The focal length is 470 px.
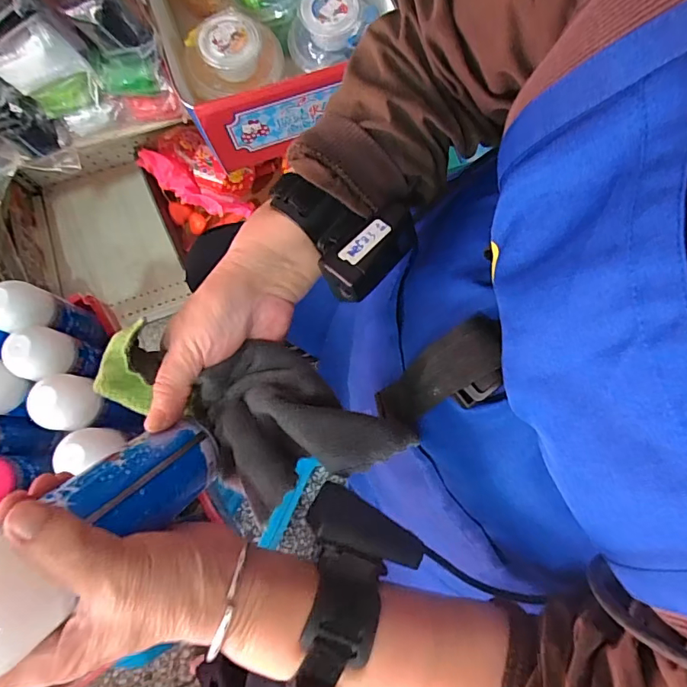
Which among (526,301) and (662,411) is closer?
(662,411)

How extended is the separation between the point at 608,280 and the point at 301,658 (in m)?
0.22

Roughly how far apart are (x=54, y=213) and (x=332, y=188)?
1.00 metres

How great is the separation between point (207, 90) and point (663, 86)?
44.3cm

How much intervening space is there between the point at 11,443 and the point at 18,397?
75 millimetres

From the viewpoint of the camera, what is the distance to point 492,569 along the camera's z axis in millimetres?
329

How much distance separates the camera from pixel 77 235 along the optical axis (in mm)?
1019

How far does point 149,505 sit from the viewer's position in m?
0.26

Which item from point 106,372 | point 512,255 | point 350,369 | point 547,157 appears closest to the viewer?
point 547,157

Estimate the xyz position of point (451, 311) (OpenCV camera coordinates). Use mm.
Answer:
(66, -20, 285)

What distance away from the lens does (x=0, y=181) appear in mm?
553

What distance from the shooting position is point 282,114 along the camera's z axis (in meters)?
0.46

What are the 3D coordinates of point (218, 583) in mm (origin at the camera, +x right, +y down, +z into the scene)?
(-60, 117, 242)

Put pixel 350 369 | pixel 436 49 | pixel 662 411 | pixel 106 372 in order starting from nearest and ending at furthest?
pixel 662 411
pixel 436 49
pixel 106 372
pixel 350 369

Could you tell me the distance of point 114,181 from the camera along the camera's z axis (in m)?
1.05

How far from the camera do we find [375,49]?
294 mm

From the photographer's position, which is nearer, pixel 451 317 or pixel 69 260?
pixel 451 317

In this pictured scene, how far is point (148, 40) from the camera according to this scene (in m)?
0.44

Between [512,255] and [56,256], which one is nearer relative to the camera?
[512,255]

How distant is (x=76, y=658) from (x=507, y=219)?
0.27 meters

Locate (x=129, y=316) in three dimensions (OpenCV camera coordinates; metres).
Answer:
(-0.432, -0.057, 0.986)

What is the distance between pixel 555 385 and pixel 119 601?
20.8 cm

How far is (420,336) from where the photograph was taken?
311mm
